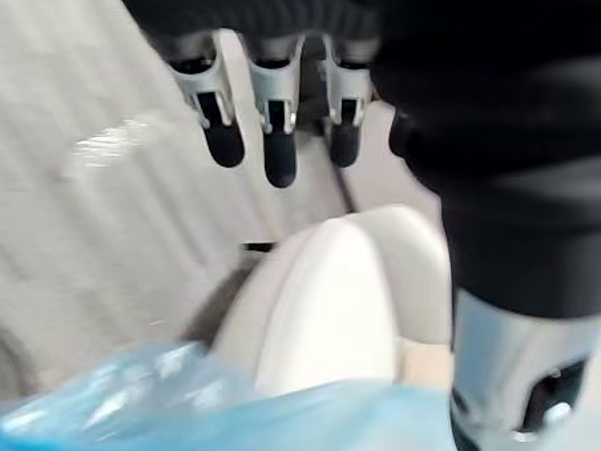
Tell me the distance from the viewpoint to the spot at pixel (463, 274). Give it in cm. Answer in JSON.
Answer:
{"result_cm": 6.1}
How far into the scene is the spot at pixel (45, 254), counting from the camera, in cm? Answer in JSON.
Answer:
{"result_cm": 72.6}
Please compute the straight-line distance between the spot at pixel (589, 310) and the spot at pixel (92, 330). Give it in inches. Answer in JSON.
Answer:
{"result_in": 33.7}
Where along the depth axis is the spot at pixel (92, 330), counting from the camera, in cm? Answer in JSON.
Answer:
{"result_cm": 76.9}
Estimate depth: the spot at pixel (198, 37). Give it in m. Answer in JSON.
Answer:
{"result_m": 0.100}
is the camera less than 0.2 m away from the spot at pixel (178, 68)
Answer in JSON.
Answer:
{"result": true}
